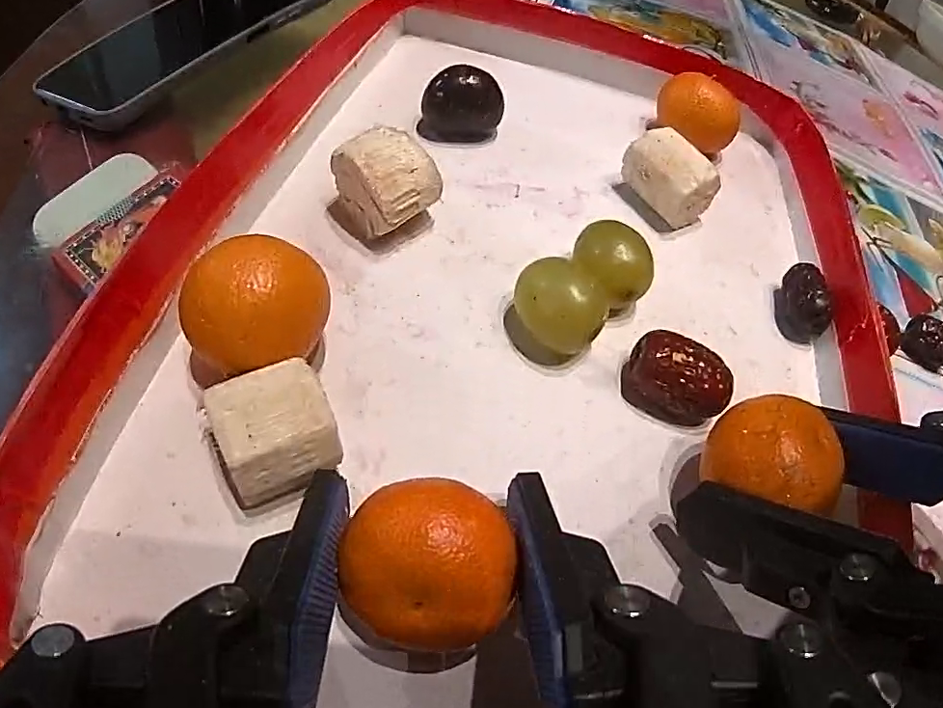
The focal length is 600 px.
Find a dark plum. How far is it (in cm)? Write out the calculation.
Position in the image: (459, 101)
Edge pixels: (422, 98), (503, 113)
Span in the image = sqrt((503 - 422)**2 + (113 - 98)**2) = 82 px
Real span ~ 2.9 cm
Distance from the camera = focal length * real span / span in the image = 600 * 2.9 / 82 = 21.2 cm
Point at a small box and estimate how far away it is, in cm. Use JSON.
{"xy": [108, 230], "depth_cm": 18.8}
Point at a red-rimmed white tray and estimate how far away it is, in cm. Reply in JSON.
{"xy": [241, 182], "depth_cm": 17.1}
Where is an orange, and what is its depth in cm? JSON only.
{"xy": [426, 566], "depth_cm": 9.4}
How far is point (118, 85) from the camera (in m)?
0.222
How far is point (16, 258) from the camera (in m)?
0.178
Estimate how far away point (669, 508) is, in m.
0.136
